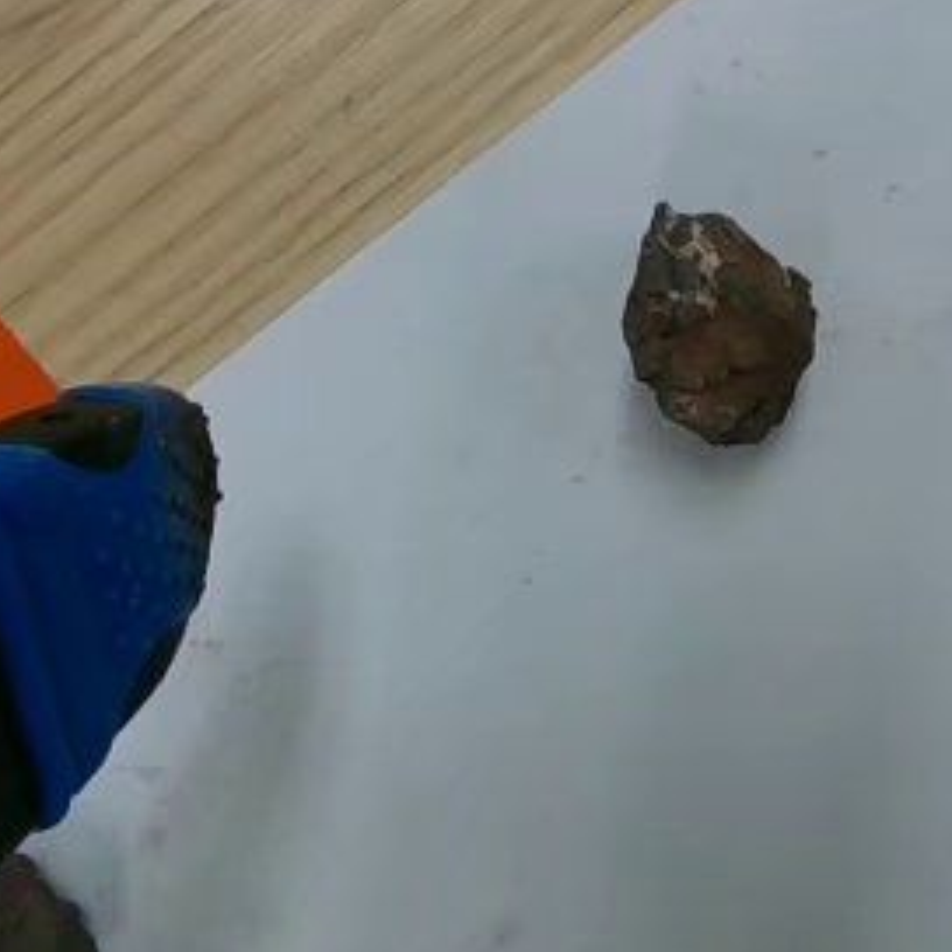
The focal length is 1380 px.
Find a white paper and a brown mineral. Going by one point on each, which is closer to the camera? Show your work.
White paper: at (897, 817), depth: about 17.0 cm
Brown mineral: at (719, 323), depth: about 14.1 cm
Comparison: 14.1 < 17.0
Answer: brown mineral
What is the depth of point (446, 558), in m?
0.161
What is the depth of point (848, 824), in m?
0.169
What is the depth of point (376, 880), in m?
0.164
